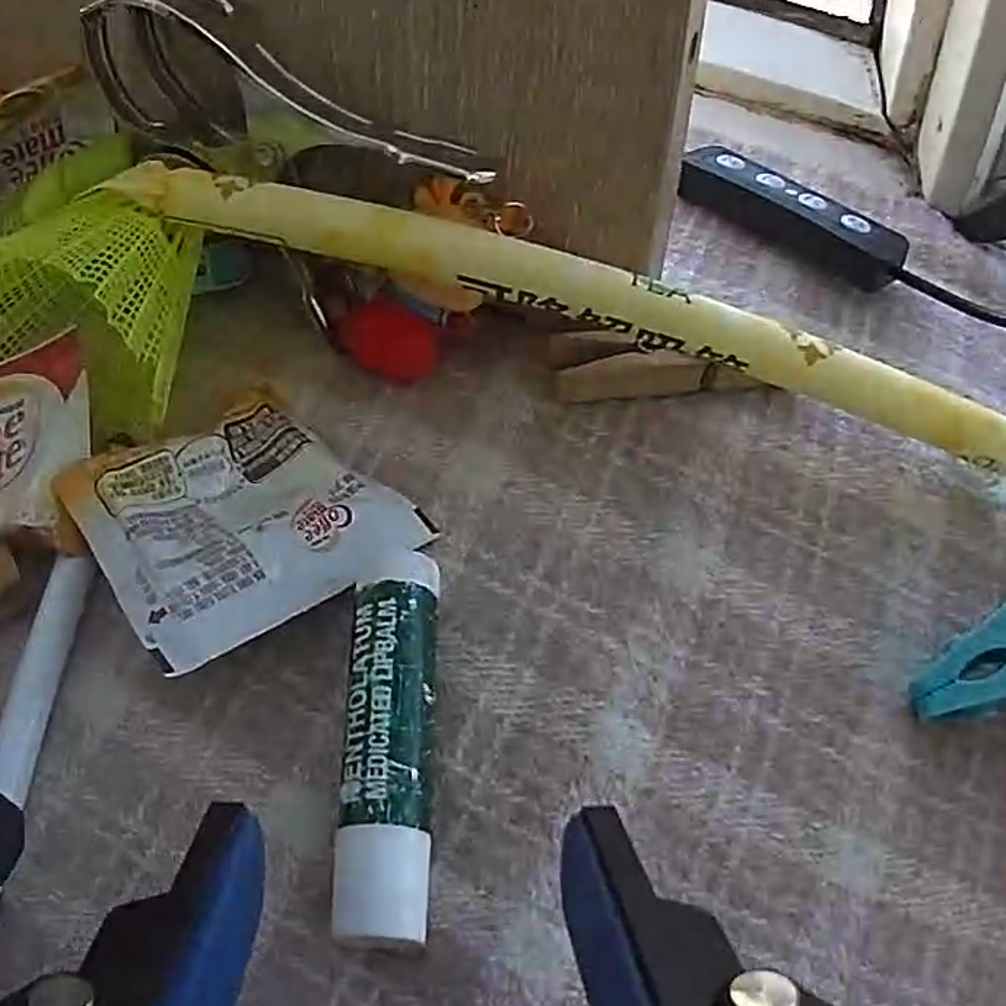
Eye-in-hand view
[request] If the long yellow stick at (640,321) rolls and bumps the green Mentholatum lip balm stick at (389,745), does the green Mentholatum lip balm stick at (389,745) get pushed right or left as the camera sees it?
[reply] left
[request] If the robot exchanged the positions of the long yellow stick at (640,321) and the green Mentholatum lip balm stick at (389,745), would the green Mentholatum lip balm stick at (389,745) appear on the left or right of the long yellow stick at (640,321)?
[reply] right
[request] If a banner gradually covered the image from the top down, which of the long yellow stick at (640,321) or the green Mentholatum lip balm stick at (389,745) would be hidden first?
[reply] the long yellow stick
